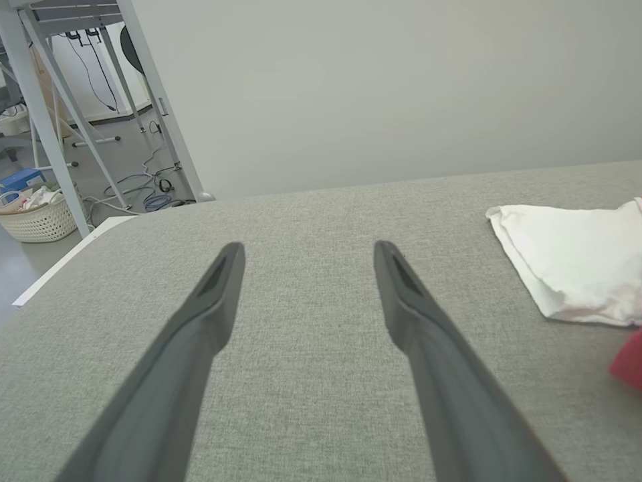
farther from camera: point column 315, row 124 or the white basket @ column 37, row 217? Answer: The white basket @ column 37, row 217
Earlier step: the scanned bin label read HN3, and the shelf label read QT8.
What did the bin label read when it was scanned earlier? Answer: The bin label read HN3.
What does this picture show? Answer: Two grey gripper fingers reach over a grey fabric-like surface with a folded white cloth and part of a red object at the right, and a basket and cables in the background at the left.
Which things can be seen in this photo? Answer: gripper fingers, grey surface, white cloth, red object, basket, cables, metal frame, pale panel
